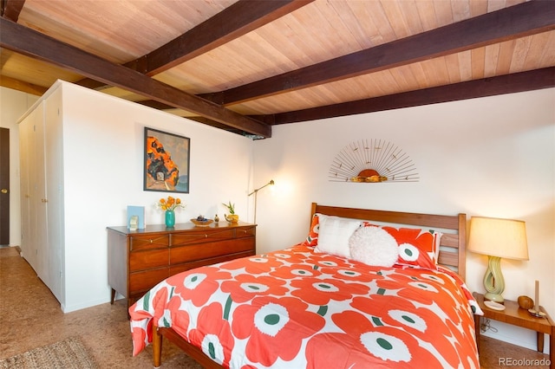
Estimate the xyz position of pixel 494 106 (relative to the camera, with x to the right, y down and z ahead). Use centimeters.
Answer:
(210, -75, 249)

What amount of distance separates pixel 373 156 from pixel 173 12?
252 centimetres

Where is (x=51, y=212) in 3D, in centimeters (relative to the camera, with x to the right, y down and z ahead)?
(-251, 31, 285)

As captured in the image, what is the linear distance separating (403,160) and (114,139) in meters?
3.29

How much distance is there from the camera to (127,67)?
2.40m

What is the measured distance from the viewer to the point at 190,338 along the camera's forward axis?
1.55 meters

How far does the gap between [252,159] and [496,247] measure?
134 inches

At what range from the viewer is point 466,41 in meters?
1.71

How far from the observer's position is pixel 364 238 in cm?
251

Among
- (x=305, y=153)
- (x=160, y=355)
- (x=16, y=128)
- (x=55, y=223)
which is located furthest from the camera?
(x=16, y=128)

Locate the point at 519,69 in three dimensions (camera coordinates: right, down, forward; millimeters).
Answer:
(2187, -1037, 2320)

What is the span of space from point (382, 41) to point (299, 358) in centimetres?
218

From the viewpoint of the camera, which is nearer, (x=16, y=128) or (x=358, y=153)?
(x=358, y=153)

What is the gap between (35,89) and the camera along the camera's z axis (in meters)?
4.22

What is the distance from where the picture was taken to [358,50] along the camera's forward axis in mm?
2135

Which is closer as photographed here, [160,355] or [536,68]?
[160,355]

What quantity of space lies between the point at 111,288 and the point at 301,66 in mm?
3080

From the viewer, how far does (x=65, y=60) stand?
203 cm

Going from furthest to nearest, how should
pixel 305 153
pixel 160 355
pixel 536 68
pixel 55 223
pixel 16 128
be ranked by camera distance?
pixel 16 128
pixel 305 153
pixel 55 223
pixel 536 68
pixel 160 355

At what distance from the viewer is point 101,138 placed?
2.78 metres

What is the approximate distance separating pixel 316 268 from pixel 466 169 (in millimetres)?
1846

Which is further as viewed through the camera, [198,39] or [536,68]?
[536,68]

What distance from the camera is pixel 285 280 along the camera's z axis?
1820mm
